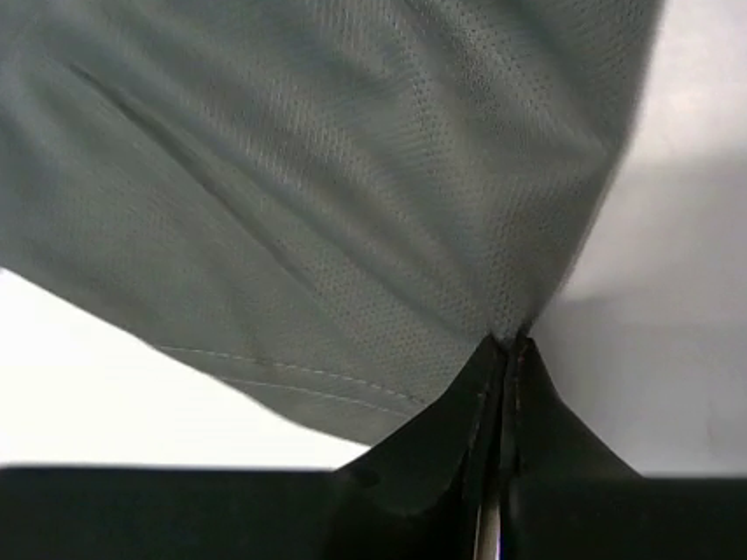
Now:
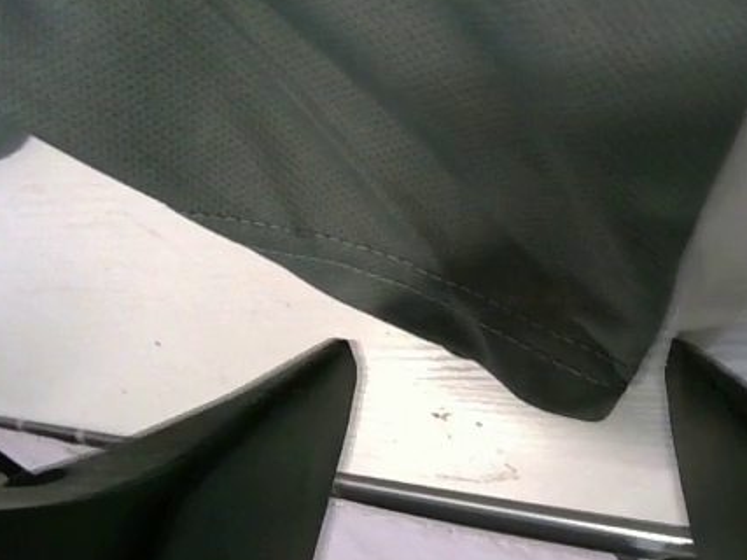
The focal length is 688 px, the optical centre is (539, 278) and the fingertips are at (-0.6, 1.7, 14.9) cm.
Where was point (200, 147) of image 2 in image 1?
[172, 289]
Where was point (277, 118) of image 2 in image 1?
[242, 262]
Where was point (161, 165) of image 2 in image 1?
[137, 303]
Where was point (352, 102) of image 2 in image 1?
[310, 245]
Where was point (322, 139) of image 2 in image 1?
[283, 278]
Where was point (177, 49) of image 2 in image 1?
[159, 207]
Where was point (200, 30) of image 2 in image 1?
[179, 191]
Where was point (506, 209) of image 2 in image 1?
[452, 329]
